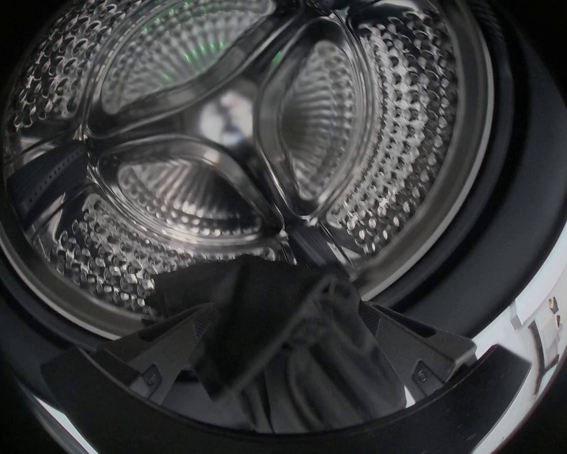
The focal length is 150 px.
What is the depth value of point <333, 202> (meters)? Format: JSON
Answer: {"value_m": 0.316}
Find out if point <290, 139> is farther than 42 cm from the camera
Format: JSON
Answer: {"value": false}
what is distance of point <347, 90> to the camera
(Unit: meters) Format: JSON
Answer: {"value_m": 0.206}
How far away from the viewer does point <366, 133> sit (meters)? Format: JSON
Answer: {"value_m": 0.243}
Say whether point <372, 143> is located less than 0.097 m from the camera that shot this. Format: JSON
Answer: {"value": false}
